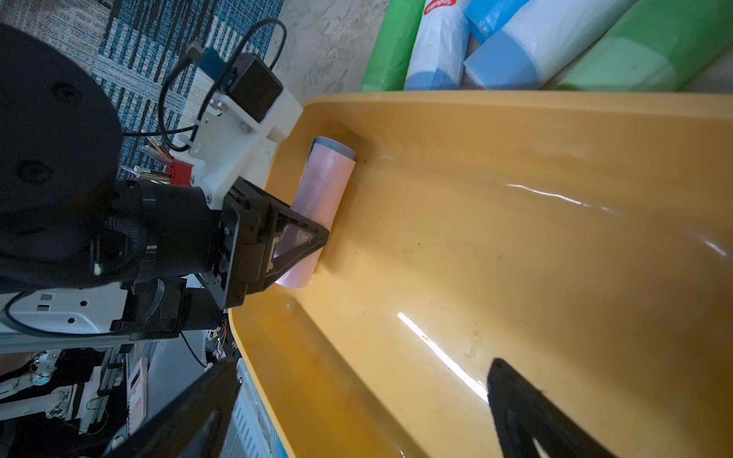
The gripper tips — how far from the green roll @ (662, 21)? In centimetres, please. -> 20.3 centimetres in a straight line.
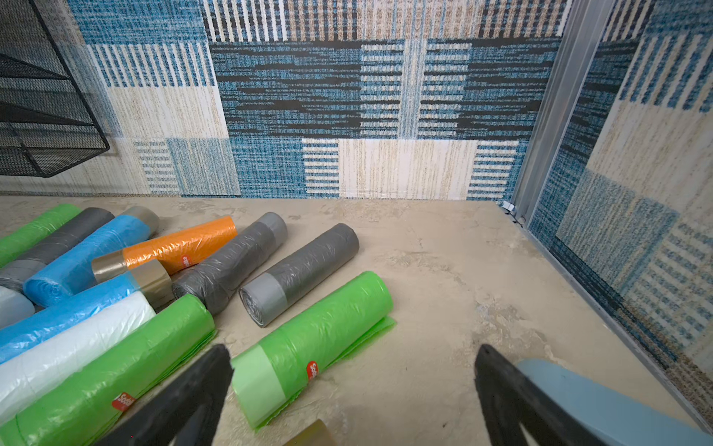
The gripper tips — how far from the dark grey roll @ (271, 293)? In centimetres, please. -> 17.1 centimetres in a straight line.
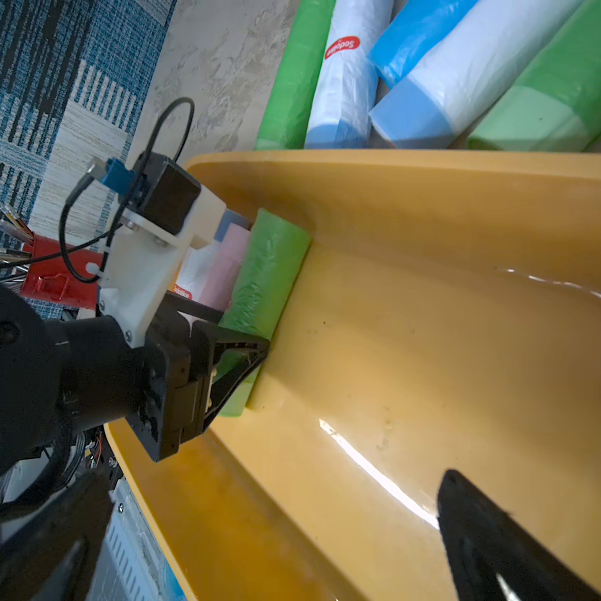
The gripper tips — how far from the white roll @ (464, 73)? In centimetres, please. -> 21.3 centimetres in a straight line.
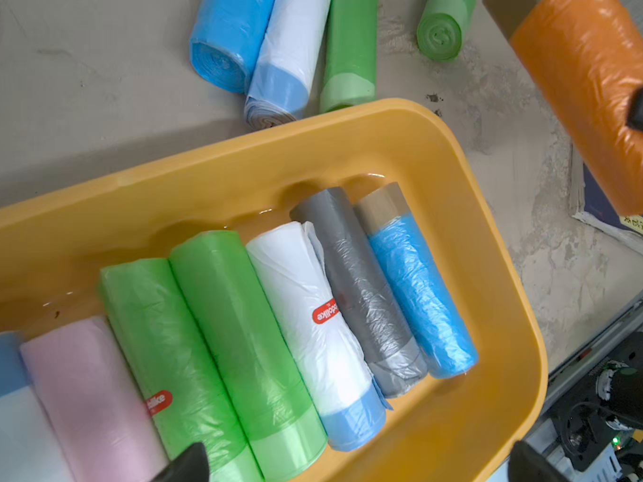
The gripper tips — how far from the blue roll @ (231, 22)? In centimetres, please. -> 27.0 centimetres in a straight line.
